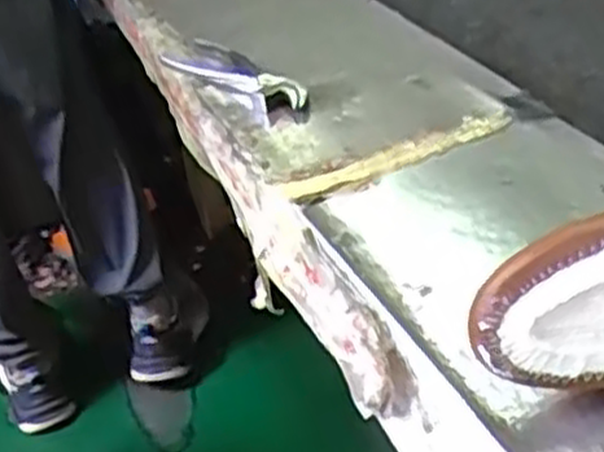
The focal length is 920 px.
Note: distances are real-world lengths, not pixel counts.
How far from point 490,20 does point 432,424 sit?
1.882ft

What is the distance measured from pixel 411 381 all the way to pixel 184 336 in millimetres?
944

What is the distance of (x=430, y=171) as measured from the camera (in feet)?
2.106

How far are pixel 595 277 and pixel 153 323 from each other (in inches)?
41.34

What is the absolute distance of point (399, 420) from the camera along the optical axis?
506mm

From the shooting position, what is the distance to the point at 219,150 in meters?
0.736

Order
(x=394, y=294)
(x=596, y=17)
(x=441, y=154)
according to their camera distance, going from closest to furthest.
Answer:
(x=394, y=294), (x=441, y=154), (x=596, y=17)

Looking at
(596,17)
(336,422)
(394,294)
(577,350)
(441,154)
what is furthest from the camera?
(336,422)

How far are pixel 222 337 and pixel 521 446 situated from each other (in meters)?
0.990

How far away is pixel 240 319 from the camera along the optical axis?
140.2cm

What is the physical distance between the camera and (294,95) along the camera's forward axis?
751 millimetres

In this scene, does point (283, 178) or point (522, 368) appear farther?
point (283, 178)

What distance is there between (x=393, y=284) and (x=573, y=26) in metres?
0.441

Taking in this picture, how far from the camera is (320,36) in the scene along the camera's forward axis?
100.7cm

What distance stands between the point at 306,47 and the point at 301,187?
1.258 feet

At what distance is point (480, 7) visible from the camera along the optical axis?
977 mm

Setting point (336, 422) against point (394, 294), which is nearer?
point (394, 294)

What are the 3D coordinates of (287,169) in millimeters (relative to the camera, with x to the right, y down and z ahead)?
(-11, -43, 693)

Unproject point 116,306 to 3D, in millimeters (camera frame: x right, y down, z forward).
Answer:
(-284, 123, 1394)

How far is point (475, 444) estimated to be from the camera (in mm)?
452

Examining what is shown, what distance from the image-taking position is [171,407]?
145.8 centimetres

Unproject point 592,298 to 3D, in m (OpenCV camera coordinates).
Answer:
(0.136, 0.034, 0.433)
